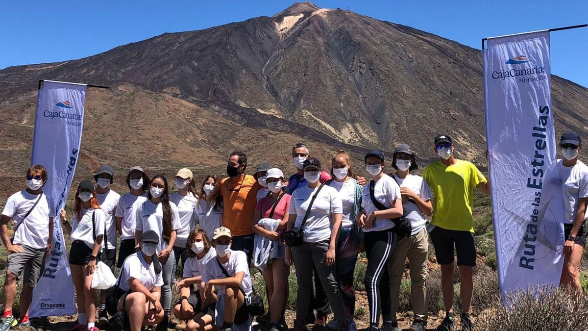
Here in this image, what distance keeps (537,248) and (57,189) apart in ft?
17.6

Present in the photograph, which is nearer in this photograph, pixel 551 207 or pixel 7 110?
pixel 551 207

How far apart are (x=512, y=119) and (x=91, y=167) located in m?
39.2

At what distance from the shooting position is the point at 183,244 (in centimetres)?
575

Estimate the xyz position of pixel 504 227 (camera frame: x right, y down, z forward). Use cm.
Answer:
(204, 60, 480)

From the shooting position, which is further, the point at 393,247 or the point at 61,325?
the point at 61,325

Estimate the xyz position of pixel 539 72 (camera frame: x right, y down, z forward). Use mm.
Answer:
(2367, -899, 4785)

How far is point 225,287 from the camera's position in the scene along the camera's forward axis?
4965 mm

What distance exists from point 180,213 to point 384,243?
8.00 ft

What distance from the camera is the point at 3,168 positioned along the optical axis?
122 feet

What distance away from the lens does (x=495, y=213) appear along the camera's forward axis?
4.82 metres

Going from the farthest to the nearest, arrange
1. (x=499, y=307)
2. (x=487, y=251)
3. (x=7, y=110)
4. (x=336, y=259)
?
(x=7, y=110)
(x=487, y=251)
(x=336, y=259)
(x=499, y=307)

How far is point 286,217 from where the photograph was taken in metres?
5.20

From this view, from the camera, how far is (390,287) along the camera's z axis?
4.84m

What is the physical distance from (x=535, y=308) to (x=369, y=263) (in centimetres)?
145

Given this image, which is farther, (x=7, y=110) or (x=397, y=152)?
(x=7, y=110)

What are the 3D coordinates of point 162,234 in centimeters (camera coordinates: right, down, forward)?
(-145, 76, 546)

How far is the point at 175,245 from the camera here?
5.74m

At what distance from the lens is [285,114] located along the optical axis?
7894 cm

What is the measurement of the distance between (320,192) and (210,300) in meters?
1.58

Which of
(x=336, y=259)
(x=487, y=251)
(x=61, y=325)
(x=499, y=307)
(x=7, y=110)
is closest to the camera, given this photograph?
(x=499, y=307)

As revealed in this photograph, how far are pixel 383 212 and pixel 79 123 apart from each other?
13.7 feet

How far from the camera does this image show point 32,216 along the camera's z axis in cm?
545
